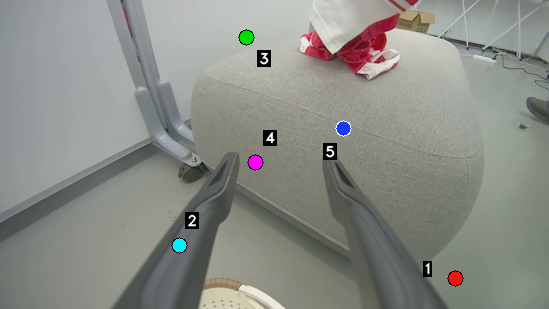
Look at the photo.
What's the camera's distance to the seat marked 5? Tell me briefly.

Maybe 11.8 inches.

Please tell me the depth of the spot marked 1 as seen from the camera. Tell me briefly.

17.4 inches from the camera.

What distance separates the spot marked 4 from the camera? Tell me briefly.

About 15.6 inches from the camera.

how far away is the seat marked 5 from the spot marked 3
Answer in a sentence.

I'd say 27.9 inches.

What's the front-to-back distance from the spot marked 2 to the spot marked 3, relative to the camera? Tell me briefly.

30.6 inches farther.

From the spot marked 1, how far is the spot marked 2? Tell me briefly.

Just about 25.0 inches.

